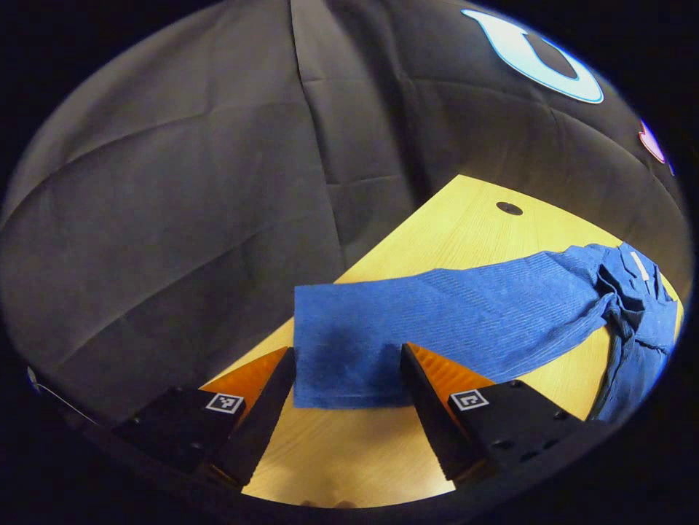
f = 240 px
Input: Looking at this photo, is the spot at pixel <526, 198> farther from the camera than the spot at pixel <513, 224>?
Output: Yep.
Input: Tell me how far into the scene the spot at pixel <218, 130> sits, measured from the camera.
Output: Somewhere near 13.1 inches.
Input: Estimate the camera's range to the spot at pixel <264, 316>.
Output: 24.0 inches, roughly.
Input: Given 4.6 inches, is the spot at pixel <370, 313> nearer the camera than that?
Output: Nope.
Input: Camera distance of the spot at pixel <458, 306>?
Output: 7.1 inches or so.
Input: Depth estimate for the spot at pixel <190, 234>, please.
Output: It's roughly 15.3 inches from the lens.
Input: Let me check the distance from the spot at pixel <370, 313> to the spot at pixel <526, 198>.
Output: Approximately 17.4 inches.
